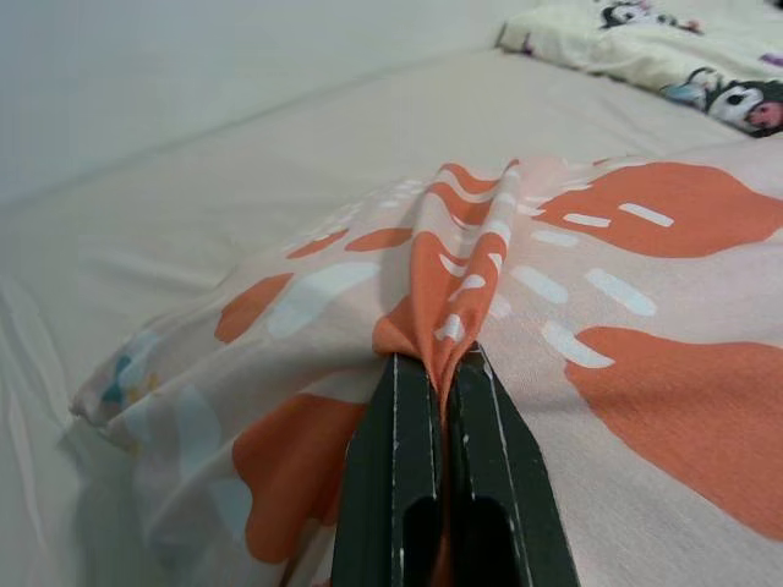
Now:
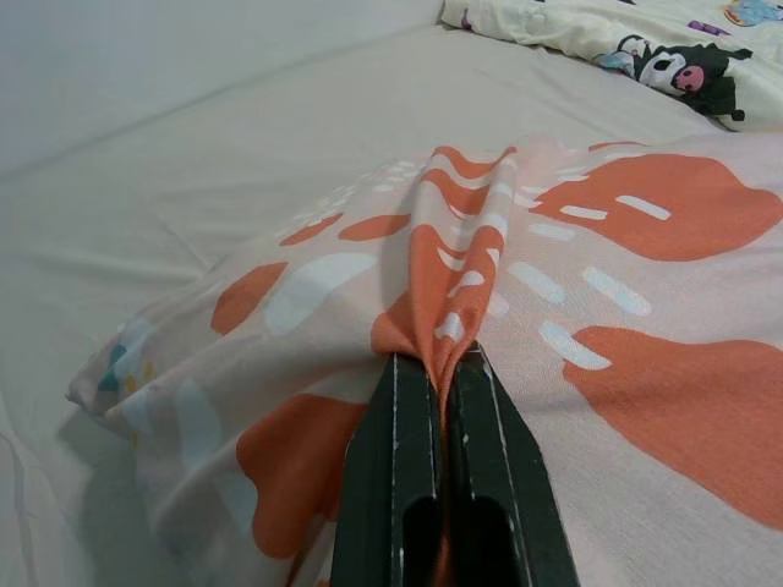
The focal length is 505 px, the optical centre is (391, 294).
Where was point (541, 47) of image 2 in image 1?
[605, 75]
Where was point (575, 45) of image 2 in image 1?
[642, 76]
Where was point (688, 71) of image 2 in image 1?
[764, 108]
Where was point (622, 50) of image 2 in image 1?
[692, 83]
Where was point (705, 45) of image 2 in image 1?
[781, 81]
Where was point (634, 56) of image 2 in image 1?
[705, 90]
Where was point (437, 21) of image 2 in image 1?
[496, 44]
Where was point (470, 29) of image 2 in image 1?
[530, 54]
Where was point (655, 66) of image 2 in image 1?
[727, 100]
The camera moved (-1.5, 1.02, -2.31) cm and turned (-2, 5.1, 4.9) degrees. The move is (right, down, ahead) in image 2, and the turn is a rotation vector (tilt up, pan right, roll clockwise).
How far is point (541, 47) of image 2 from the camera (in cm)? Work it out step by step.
Match in image 1: (605, 75)
Lens distortion: small
Without the rotation = (605, 75) rotated by (2, -5.1, -4.9) degrees = (537, 46)
Shift in x = 537 - 541 = -4 px, too small to triangulate
Estimated depth ≈ 97.7 cm
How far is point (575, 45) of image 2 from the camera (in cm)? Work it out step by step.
Match in image 1: (642, 76)
Lens distortion: small
Without the rotation = (642, 76) rotated by (2, -5.1, -4.9) degrees = (572, 45)
Shift in x = 572 - 575 = -3 px, too small to triangulate
Estimated depth ≈ 93.6 cm
